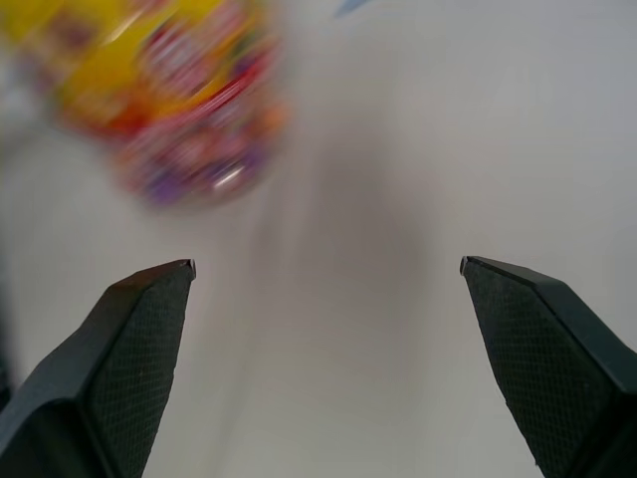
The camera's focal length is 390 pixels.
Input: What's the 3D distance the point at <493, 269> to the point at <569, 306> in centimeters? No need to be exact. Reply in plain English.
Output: The actual distance between the point at <493, 269> and the point at <569, 306> is close to 2 cm.
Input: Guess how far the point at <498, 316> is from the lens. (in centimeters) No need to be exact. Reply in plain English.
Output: The depth of the point at <498, 316> is 9 cm.
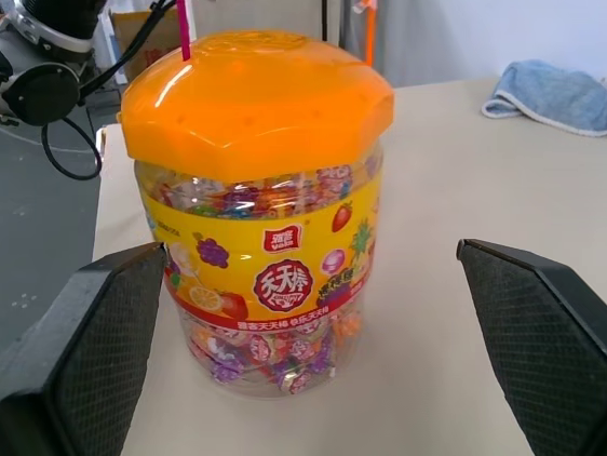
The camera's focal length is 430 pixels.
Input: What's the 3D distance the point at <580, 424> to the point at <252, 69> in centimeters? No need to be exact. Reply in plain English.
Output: The actual distance between the point at <580, 424> and the point at <252, 69> is close to 17 cm.
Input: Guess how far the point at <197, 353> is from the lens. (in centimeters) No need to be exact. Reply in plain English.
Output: The depth of the point at <197, 353> is 26 cm.
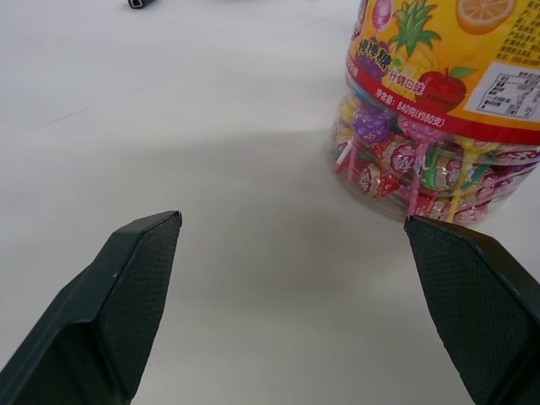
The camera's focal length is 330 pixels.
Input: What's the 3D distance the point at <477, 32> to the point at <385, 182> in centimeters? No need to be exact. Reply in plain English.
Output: The actual distance between the point at <477, 32> and the point at <385, 182> is close to 9 cm.
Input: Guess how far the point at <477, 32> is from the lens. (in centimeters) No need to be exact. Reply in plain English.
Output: The depth of the point at <477, 32> is 12 cm.
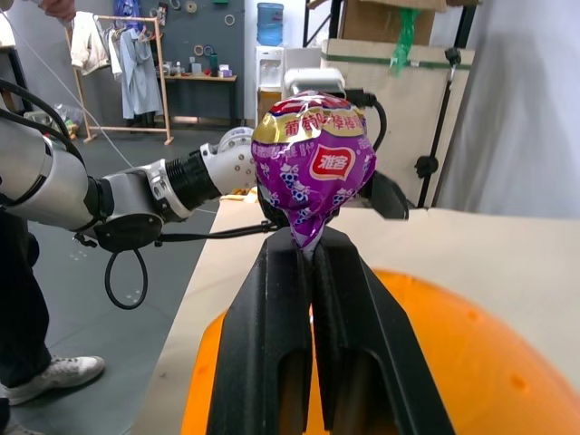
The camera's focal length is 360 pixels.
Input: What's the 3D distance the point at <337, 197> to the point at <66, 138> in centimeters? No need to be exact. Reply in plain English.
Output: The actual distance between the point at <337, 197> and the point at <66, 138> is close to 32 cm.
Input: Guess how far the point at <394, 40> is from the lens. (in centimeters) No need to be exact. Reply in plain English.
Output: The depth of the point at <394, 40> is 107 cm.
